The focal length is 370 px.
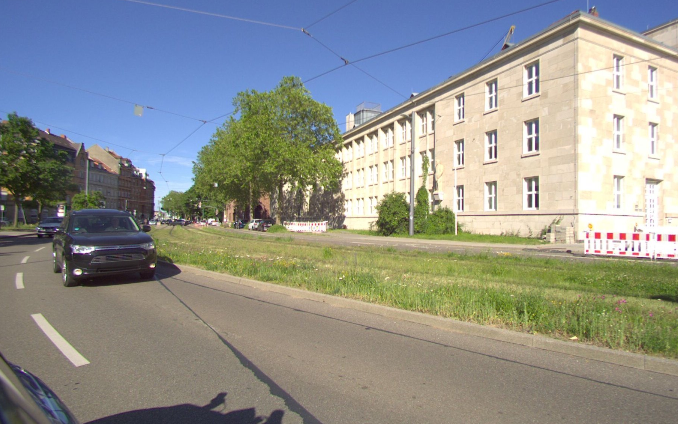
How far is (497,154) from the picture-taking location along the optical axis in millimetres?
25525

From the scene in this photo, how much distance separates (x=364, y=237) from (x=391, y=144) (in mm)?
13684

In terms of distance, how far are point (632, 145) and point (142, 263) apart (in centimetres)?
2658

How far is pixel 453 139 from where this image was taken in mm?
29700

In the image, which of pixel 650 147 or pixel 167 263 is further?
pixel 650 147

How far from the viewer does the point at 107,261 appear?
335 inches

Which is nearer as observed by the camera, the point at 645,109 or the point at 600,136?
the point at 600,136

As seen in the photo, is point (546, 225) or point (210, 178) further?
point (210, 178)

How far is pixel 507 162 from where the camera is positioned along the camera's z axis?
2473 centimetres

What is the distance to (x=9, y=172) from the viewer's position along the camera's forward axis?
33.8 metres

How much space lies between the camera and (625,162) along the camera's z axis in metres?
22.1

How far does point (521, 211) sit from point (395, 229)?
8736 millimetres

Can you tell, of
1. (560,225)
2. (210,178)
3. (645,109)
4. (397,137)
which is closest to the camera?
(560,225)

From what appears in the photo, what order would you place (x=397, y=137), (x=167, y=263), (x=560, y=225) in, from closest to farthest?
(x=167, y=263)
(x=560, y=225)
(x=397, y=137)

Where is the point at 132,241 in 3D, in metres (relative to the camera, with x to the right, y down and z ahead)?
(-4.92, 0.69, 8.94)

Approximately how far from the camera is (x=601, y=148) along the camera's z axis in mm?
21167

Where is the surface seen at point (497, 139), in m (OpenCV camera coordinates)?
(12.08, -5.37, 28.36)

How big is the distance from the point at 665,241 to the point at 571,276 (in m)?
12.2

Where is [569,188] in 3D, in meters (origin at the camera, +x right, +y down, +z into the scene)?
(12.89, -1.28, 20.84)

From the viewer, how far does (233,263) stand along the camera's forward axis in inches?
384

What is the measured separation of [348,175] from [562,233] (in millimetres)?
31247

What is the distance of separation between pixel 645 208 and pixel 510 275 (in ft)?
66.9

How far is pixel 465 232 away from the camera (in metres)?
27.8
